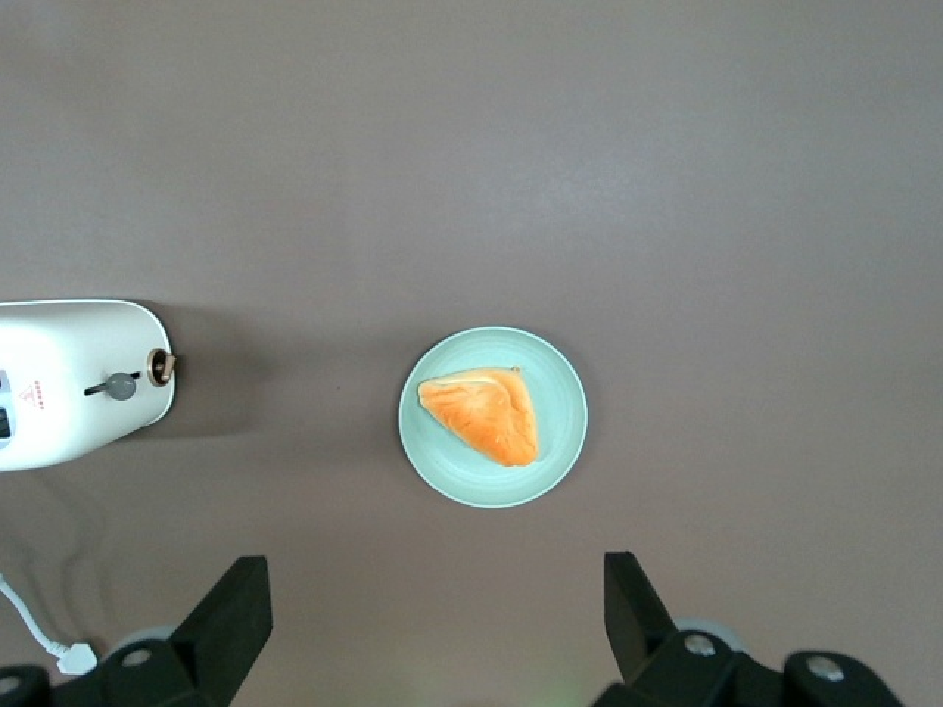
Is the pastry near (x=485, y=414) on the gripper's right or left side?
right

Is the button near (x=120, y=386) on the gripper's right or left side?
left

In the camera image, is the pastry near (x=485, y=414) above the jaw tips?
yes

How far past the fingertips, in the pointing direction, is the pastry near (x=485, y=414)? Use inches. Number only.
16.3

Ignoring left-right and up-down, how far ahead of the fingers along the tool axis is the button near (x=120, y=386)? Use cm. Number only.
33.0

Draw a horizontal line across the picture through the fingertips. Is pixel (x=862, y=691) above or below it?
below

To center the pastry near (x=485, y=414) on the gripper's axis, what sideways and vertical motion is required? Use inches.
right by 0.6 / down by 2.4

